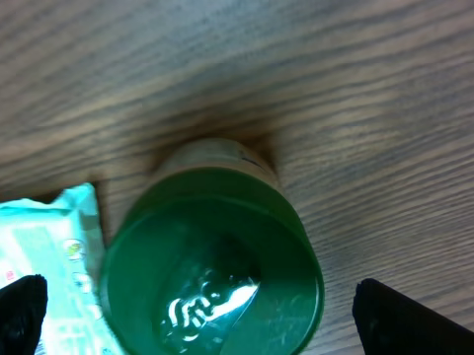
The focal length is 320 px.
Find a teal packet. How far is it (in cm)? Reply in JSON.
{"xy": [24, 237], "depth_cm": 15.3}
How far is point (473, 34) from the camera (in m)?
0.143
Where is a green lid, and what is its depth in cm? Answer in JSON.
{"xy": [212, 284], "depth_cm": 8.9}
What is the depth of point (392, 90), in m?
0.151
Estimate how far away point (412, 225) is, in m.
0.170
